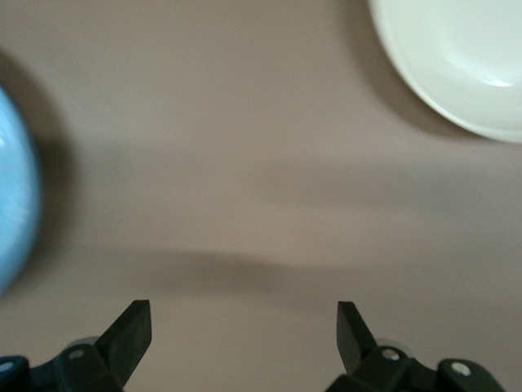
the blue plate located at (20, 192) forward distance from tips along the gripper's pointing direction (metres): 0.041
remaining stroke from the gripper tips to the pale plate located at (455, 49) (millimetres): 53
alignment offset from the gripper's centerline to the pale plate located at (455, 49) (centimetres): right by 13.5, up by 15.6
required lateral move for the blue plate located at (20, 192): left
